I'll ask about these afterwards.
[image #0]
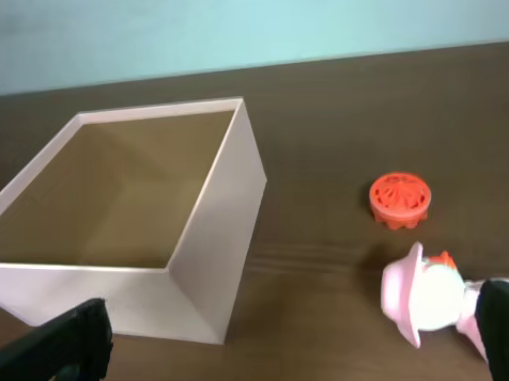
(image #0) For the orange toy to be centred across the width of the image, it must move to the left.
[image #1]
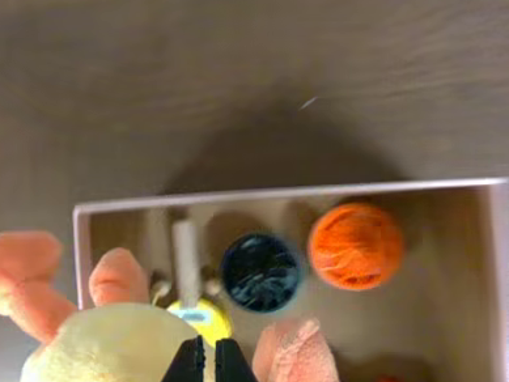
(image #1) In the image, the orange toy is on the right.
